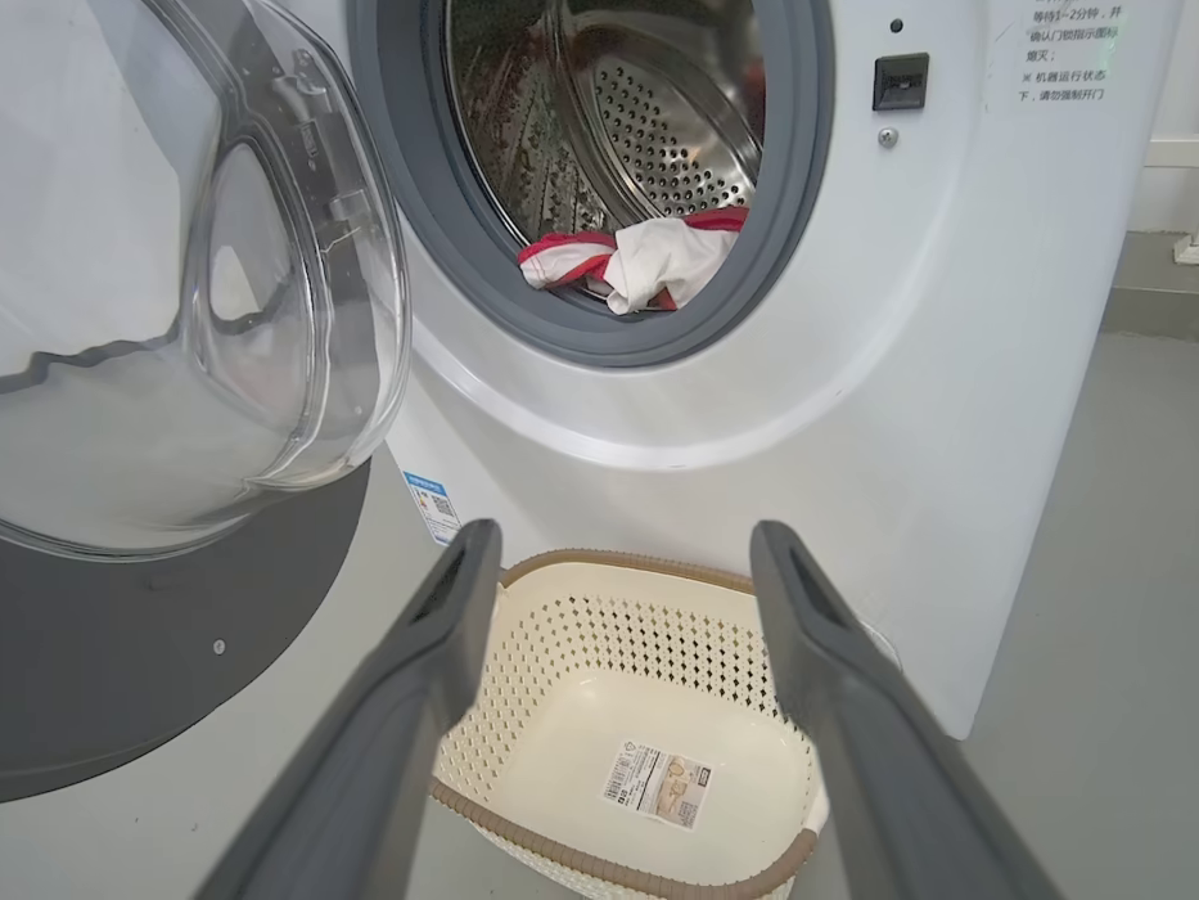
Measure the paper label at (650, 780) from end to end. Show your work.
Actual span ≈ 8.4 cm
Edge pixels: (612, 767), (704, 799)
Apparent span = √((704 − 612)² + (799 − 767)²) = 97 px
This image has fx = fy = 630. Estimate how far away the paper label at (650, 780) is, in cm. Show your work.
Depth = focal length × actual span / apparent span = 630 × 8.4 / 97 = 54.6 cm
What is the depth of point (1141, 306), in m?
0.88
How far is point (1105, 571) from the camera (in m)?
0.60
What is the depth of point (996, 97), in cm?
24.4
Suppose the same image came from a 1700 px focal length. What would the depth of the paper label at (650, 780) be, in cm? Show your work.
Depth = focal length × actual span / apparent span = 1700 × 8.4 / 97 = 147.2 cm
